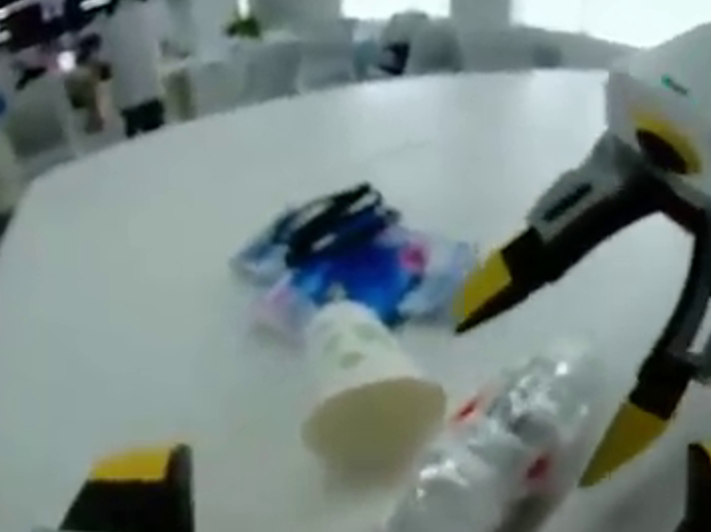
depth at the surface at (189, 91):
2.779 metres
the surface at (261, 409) distance to camera:
0.265 metres
camera proximity the surface at (299, 167) vs the surface at (543, 225):
the surface at (543, 225)
3D dist the surface at (189, 91) to the surface at (261, 409):
3.098 metres
viewer distance to the surface at (521, 355):
0.283 metres
